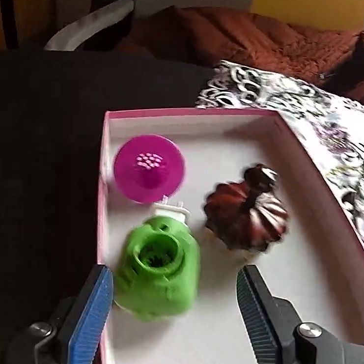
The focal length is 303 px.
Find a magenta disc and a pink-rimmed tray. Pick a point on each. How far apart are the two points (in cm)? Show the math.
Magenta disc: at (149, 175), depth ≈ 24.4 cm
Pink-rimmed tray: at (311, 228), depth ≈ 24.3 cm
Offset across the image ≈ 14.7 cm
Depth offset = 24.4 − 24.3 = 0.1 cm
Straight-line distance = √(offset across the image² + depth offset²) = √(14.7² + 0.1²) = 14.7 cm
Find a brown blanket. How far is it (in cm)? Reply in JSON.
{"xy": [260, 44], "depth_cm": 64.8}
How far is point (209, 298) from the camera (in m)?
0.196
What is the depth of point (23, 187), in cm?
25.7
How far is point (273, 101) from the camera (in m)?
0.393
